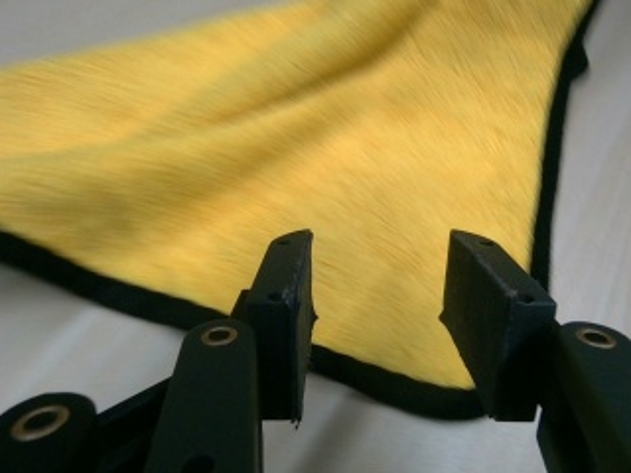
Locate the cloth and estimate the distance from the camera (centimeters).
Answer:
(271, 129), 19.4 centimeters

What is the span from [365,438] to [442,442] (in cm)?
2.5

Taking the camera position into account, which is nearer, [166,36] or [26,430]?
[26,430]

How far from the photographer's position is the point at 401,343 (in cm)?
14.8

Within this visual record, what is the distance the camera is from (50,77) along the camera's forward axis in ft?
0.672

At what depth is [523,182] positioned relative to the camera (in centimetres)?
18.7

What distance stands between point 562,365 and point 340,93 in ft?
0.566

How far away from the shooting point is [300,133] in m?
0.194

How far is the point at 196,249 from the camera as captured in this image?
0.163 m

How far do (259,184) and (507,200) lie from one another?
0.352 ft

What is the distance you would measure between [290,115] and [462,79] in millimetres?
95

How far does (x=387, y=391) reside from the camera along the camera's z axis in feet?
0.458

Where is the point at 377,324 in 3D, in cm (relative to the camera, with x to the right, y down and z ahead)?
(2.2, 3.1, 15.1)

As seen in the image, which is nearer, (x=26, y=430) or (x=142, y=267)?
(x=26, y=430)

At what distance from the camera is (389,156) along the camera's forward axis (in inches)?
7.49

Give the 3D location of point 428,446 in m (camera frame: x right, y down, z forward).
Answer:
(0.036, 0.066, 0.132)

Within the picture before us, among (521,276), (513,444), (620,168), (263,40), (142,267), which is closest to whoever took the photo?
(521,276)

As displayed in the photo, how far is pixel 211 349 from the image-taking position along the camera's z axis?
0.068m
